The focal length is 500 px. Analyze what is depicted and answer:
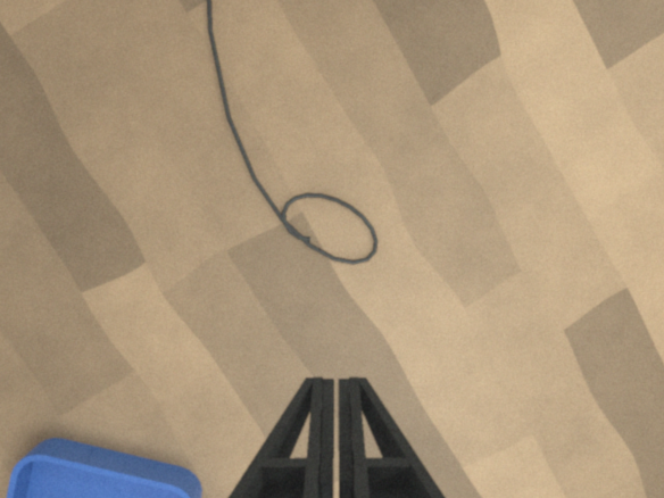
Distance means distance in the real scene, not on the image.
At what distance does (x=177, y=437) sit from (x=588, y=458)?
0.923 feet

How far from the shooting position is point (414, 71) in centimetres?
30.9

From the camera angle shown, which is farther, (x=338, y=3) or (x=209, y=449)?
(x=209, y=449)

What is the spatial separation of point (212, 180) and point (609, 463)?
33.0 centimetres

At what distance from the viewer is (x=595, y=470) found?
343 millimetres

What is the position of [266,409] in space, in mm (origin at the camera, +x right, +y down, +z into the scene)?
(-44, 108, 335)

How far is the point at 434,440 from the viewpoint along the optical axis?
13.34 inches

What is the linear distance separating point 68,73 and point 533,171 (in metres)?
0.292

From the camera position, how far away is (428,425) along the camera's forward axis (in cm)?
33.8

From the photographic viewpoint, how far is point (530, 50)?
0.308 metres

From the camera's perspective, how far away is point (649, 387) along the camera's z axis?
1.103ft

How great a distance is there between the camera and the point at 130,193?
0.316 meters

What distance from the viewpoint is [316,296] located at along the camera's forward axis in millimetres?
325

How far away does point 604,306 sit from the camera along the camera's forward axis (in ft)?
1.078

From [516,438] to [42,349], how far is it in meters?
0.322

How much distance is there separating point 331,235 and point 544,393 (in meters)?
0.179

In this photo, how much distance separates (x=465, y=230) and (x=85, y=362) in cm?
26.2

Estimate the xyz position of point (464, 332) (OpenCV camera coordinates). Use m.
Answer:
(0.087, 0.055, 0.330)

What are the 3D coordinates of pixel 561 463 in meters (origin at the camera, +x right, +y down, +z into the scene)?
(0.158, 0.148, 0.342)
